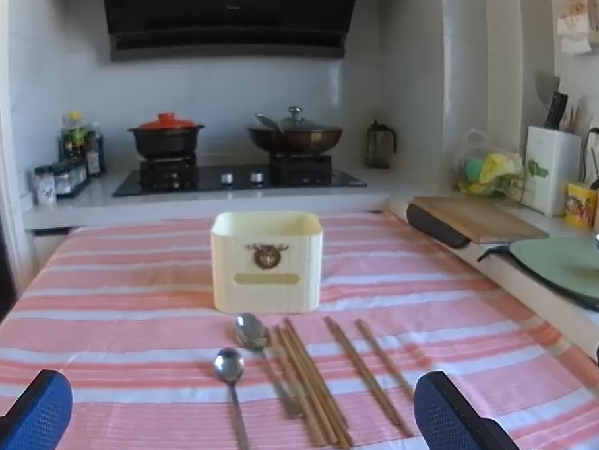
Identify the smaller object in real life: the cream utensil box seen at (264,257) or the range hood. cream utensil box
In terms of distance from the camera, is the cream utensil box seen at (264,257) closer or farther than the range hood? closer
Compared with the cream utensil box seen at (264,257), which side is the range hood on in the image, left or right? left
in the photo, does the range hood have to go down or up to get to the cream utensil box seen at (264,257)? down
